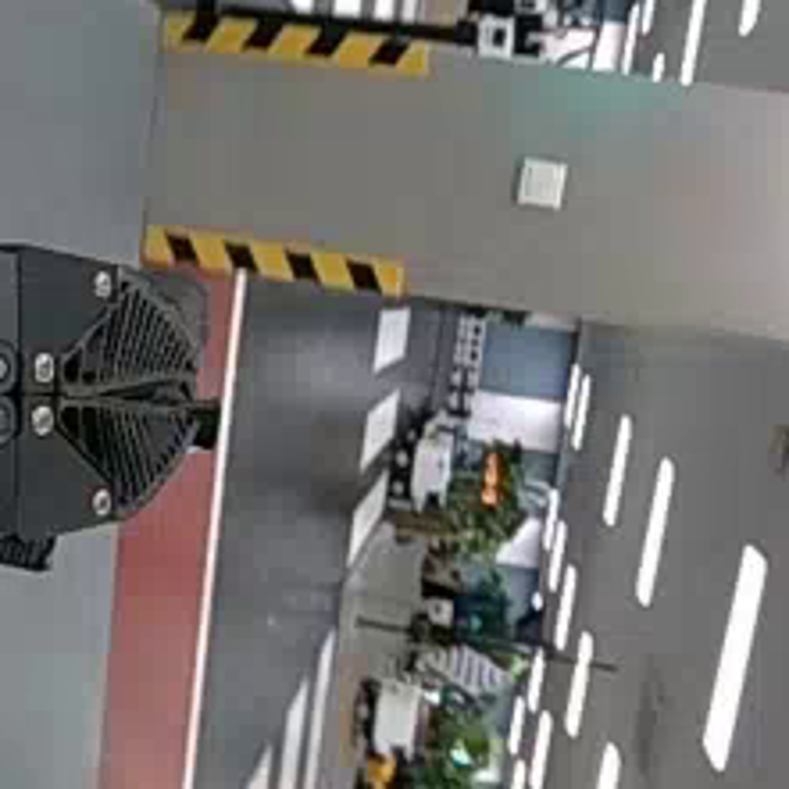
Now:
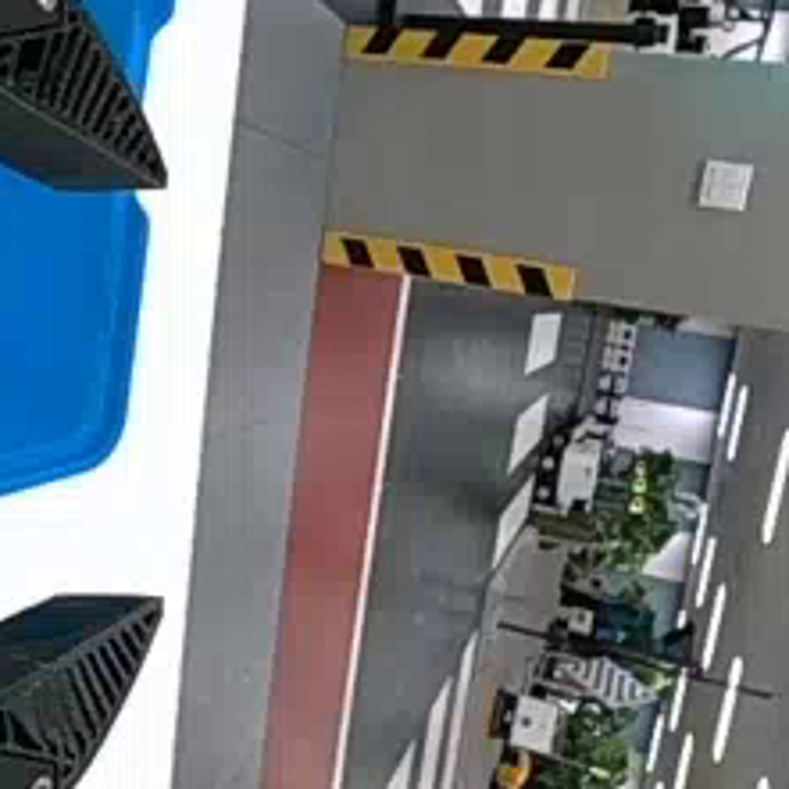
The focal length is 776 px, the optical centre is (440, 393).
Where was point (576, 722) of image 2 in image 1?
[439, 712]
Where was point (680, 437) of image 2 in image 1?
[529, 427]
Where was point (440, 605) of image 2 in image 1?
[294, 606]
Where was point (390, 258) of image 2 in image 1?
[217, 254]
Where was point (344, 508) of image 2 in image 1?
[182, 513]
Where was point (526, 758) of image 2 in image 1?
[391, 753]
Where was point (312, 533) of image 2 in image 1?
[147, 541]
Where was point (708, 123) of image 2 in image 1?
[523, 123]
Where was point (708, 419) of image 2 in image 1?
[555, 409]
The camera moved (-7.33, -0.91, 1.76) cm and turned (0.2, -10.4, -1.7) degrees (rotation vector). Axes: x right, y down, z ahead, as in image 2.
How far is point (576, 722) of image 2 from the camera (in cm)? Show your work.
Same point in image 1: (439, 712)
Lens distortion: small
With the camera's turn undone = (439, 712) rotated by (-0.2, 10.4, 1.7) degrees = (572, 722)
Shift in x = 572 - 576 = -4 px, too small to triangulate
Depth ≈ 1074.6 cm
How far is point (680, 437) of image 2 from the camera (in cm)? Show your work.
Same point in image 1: (529, 427)
Lens distortion: small
With the camera's turn undone = (529, 427) rotated by (-0.2, 10.4, 1.7) degrees = (675, 436)
Shift in x = 675 - 680 = -5 px, too small to triangulate
Depth ≈ 1364.0 cm
